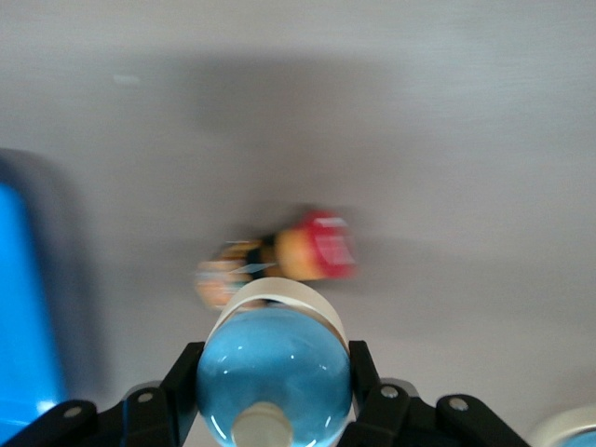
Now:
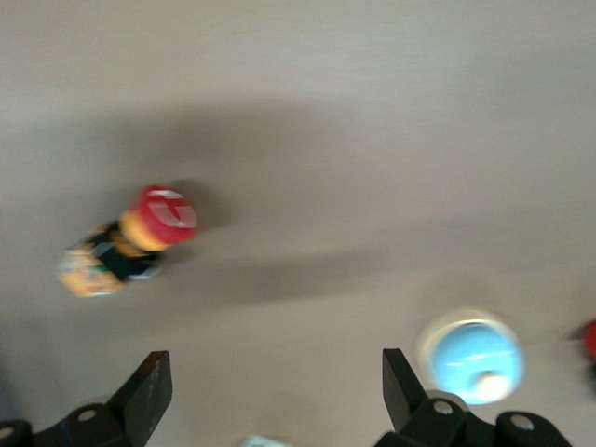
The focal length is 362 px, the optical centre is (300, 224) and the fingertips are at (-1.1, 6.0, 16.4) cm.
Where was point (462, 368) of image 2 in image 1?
out of view
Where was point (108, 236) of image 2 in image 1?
[259, 255]
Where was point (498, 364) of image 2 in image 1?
out of view
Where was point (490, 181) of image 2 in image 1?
out of view
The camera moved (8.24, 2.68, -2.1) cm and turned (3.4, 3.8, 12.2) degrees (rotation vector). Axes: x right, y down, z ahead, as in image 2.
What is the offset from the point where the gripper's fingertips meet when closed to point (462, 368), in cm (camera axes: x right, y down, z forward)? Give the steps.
Match in image 1: out of view, so can't triangulate
Depth ≈ 23.6 cm
Right of the camera ≈ 10.7 cm
Down from the camera ≈ 9.5 cm
Offset = (right, down, depth) - fingertips = (10.7, 9.5, 23.6) - (-1.1, 6.0, 16.4) = (11.8, 3.5, 7.2) cm
Would closing now pinch that exact spot? no
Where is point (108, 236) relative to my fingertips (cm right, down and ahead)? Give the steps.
Match in image 1: (259, 255)
Lens distortion: small
With the camera's turn undone = (259, 255) rotated by (-3.4, -3.8, -12.2) degrees = (244, 288)
Parallax in x = 244 - 108 = 136 px
Pixels from centre = 244 - 300 = -56 px
Depth = (focal length × move right - pixels from centre × move ahead) / parallax = (362 × 8.24 - (-56) × (-2.1)) / 136 = (2982.88 - 117.6) / 136 = 2865.28 / 136 = 21.1 cm
Right of the camera = (x - centre x) × depth / focal length = (108 - 300) × 21.1 / 362 = -11.2 cm
Down from the camera = (y - centre y) × depth / focal length = (236 - 224) × 21.1 / 362 = 0.7 cm
Offset = (right, down, depth) - fingertips = (-11.2, 0.7, 21.1) - (-1.1, 6.0, 16.4) = (-10.1, -5.3, 4.7) cm
Would closing now pinch that exact spot? no
